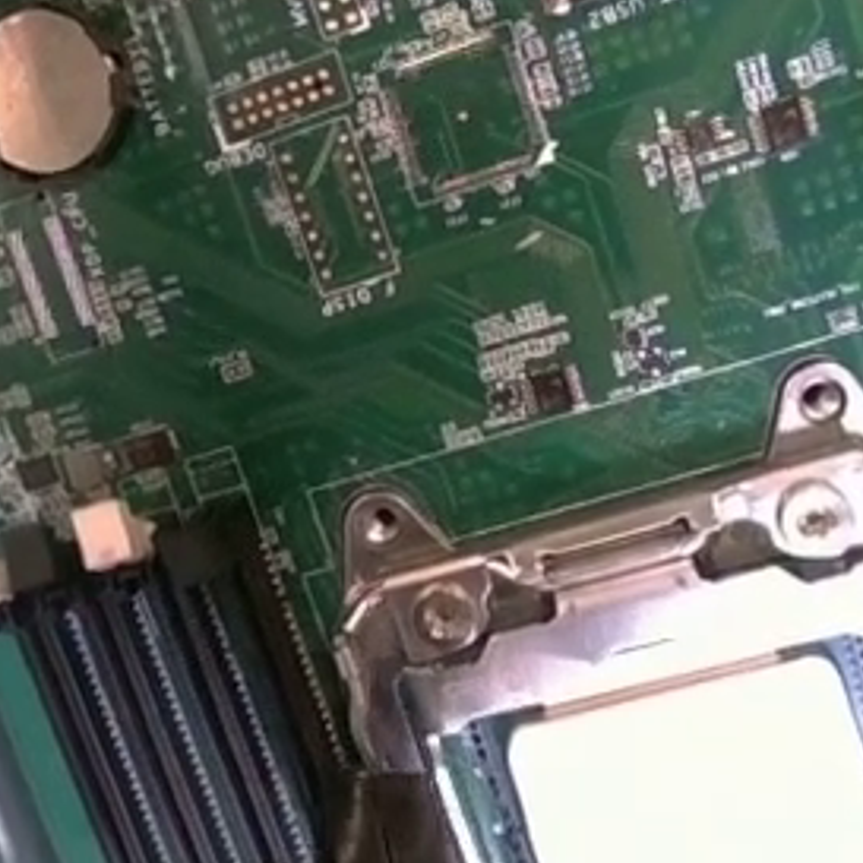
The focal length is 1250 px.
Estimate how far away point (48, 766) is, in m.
0.181
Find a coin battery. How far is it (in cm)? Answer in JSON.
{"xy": [39, 90], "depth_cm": 15.6}
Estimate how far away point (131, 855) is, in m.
0.180
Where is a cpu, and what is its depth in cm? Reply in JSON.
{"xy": [725, 801], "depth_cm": 15.7}
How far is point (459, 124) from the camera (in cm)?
15.2
